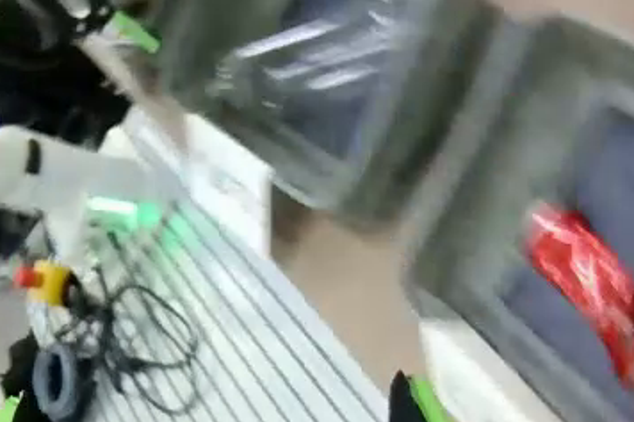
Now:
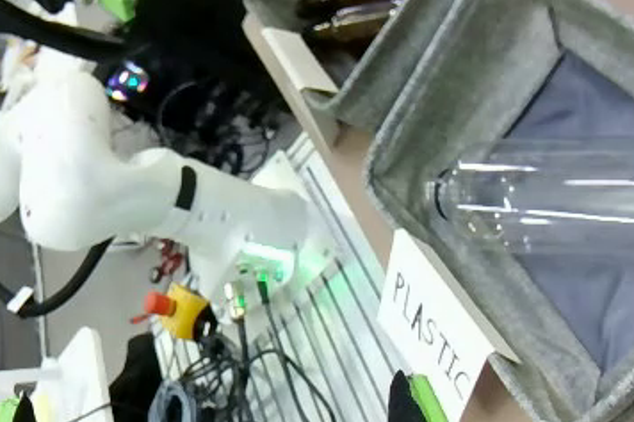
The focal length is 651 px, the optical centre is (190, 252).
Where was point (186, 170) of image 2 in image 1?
[31, 142]
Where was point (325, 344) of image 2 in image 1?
[174, 274]
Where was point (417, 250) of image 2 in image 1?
[208, 124]
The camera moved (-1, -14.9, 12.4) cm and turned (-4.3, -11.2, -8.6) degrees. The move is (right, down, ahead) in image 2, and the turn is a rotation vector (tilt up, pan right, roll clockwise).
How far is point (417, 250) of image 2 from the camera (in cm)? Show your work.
In image 1: (208, 124)
Lens distortion: too large to triangulate
Depth by eye ≈ 44.7 cm
